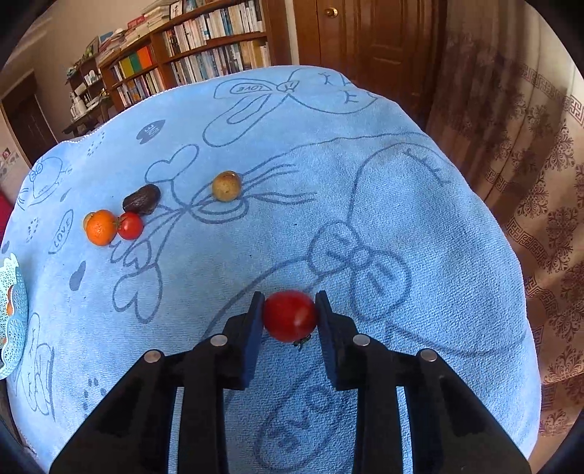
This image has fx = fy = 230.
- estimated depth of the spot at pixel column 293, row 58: 100.9 centimetres.
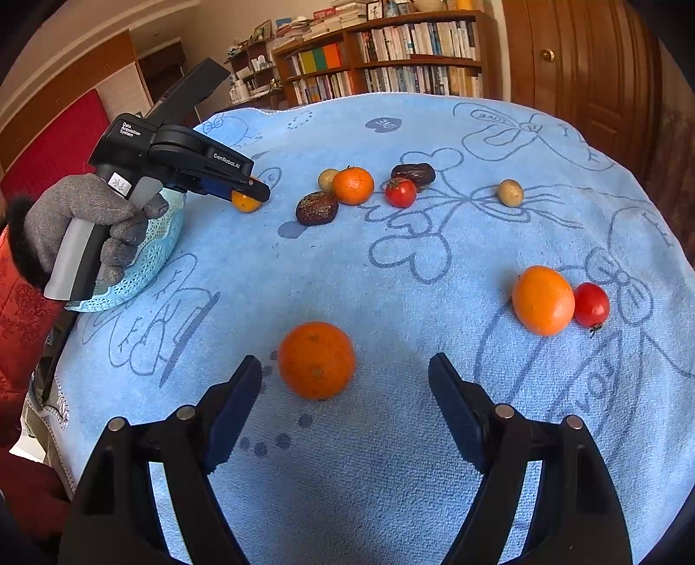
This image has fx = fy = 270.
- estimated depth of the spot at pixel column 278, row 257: 21.8 centimetres.
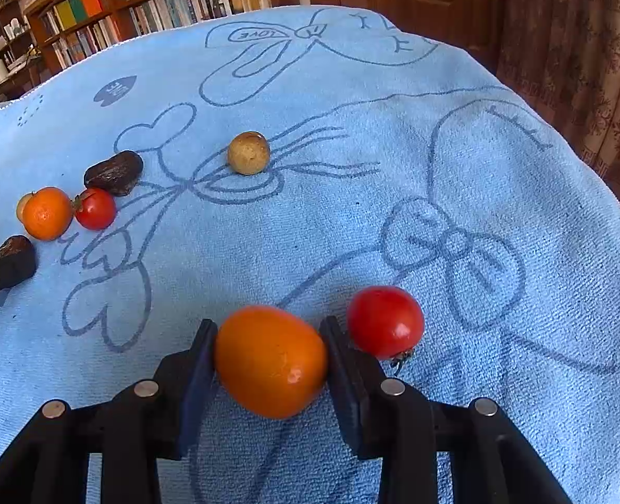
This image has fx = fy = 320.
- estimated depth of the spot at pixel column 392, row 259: 14.4 centimetres.
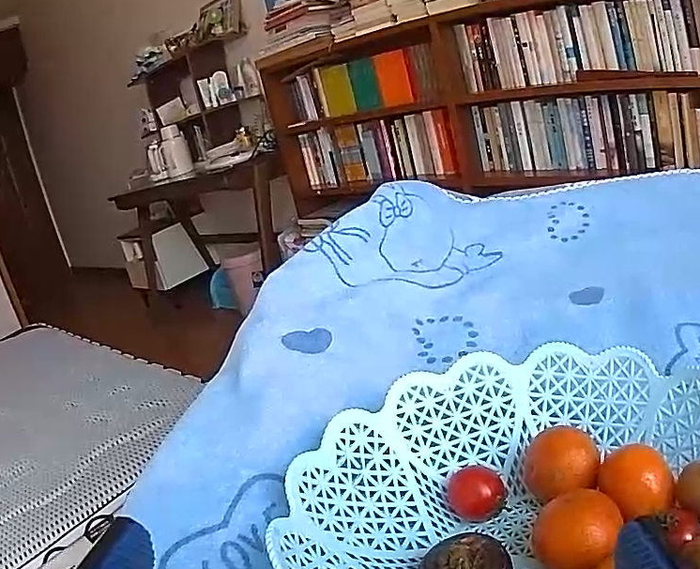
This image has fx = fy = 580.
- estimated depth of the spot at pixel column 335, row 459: 26.3 centimetres.
